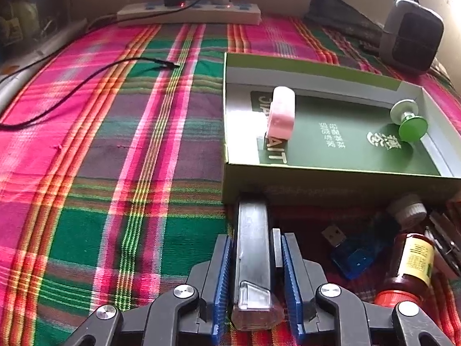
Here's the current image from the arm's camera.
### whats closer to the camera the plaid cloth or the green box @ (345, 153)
The plaid cloth.

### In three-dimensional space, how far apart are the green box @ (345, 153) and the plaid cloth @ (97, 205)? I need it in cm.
19 centimetres.

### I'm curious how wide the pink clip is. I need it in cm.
2 centimetres.

